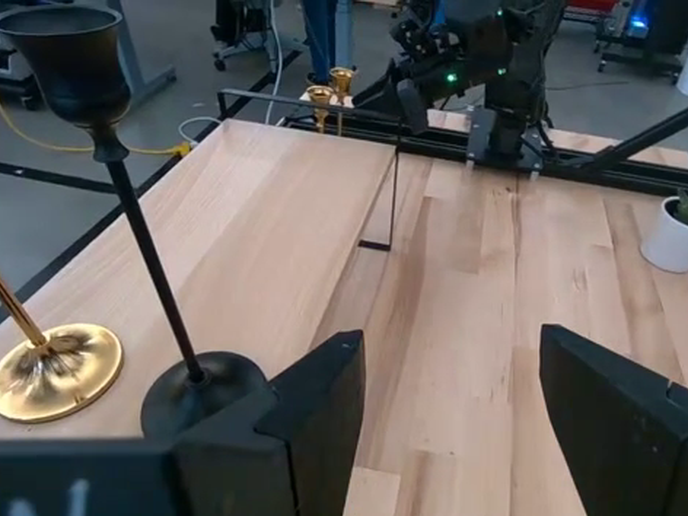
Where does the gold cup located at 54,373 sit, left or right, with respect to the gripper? left
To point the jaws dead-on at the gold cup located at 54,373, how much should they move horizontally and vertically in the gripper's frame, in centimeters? left 21.6 cm, then down 9.3 cm
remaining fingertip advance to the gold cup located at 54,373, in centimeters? 13.2 cm
